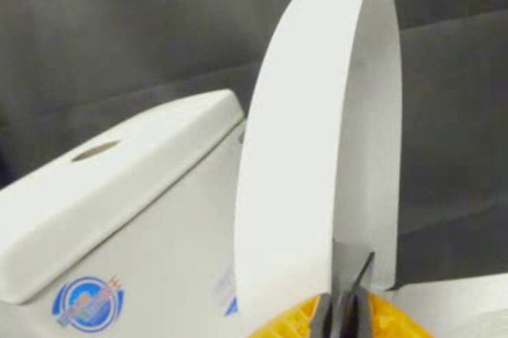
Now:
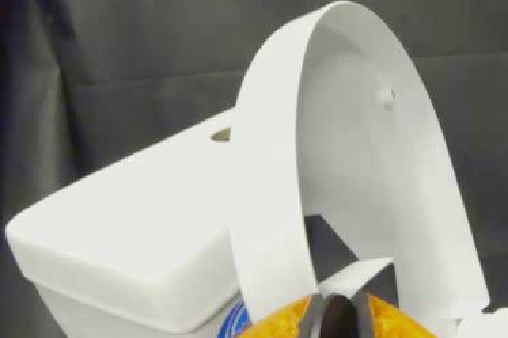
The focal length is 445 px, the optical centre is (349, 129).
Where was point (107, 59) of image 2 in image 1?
[21, 99]
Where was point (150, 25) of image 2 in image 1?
[50, 62]
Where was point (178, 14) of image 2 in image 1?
[72, 49]
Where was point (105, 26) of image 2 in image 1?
[13, 70]
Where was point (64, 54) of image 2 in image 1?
out of view
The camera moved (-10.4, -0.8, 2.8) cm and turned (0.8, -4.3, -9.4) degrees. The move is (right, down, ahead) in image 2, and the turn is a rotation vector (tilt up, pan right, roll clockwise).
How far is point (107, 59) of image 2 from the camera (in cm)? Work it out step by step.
In image 1: (21, 99)
Lens distortion: too large to triangulate
Depth by eye ~ 55.2 cm
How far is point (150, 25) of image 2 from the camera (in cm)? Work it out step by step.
In image 1: (50, 62)
Lens distortion: too large to triangulate
Depth by eye ~ 55.4 cm
